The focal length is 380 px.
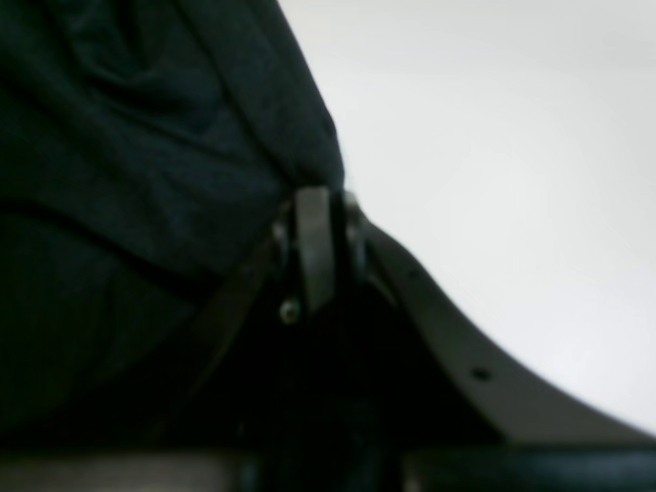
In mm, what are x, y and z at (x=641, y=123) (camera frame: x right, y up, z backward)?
(121, 48, -142)

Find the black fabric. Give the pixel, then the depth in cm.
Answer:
[99, 171], 13.3 cm

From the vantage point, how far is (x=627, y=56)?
14.9cm

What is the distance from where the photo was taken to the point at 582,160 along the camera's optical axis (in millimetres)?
137

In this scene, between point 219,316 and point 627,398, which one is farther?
point 627,398

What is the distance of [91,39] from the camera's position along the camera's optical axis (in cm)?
13.9

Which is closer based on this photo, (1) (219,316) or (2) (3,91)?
(1) (219,316)

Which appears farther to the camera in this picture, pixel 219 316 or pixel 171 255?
pixel 171 255

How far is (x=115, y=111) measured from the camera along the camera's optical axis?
0.136 metres

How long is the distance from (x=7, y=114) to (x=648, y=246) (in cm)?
23.8

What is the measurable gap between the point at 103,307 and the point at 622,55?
0.714 ft

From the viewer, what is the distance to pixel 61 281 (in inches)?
4.96

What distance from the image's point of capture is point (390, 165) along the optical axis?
0.432 feet

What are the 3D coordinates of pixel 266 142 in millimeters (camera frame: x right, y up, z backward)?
(-21, 36, -131)

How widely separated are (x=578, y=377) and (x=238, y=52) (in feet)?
0.527

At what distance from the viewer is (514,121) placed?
139 mm

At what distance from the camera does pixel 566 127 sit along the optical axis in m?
0.140
